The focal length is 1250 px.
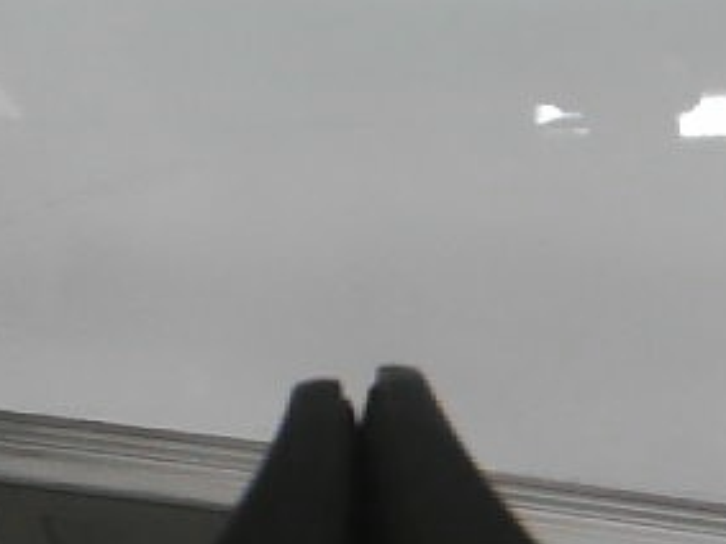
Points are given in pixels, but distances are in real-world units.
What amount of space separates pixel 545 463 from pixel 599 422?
0.018 metres

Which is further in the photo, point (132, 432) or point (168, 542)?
point (168, 542)

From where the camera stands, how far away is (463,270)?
0.333m

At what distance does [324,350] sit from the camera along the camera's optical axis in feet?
1.130

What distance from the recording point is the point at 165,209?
34.7cm

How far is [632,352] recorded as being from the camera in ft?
1.074

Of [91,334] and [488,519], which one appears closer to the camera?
[488,519]

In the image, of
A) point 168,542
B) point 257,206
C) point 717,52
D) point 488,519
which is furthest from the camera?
point 168,542

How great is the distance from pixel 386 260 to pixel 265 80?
5.8cm

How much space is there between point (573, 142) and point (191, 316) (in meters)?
0.115

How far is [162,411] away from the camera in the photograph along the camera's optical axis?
357mm

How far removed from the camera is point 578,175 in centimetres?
32.2

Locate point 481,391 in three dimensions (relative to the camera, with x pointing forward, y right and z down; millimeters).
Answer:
(337, 31, 31)

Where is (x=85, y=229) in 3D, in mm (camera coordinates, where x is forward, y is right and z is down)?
(353, -78, -12)

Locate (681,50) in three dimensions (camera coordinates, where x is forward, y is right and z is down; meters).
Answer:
(0.310, 0.080, -0.055)

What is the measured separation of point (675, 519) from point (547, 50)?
12.4 centimetres

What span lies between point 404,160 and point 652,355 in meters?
0.081

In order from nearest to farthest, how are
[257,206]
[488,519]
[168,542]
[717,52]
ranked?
1. [488,519]
2. [717,52]
3. [257,206]
4. [168,542]

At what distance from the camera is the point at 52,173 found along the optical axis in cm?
35.2

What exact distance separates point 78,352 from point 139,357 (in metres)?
0.018

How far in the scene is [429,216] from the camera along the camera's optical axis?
1.088 feet

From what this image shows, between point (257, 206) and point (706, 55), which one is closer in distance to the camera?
point (706, 55)

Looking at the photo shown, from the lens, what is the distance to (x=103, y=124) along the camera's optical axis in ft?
1.137
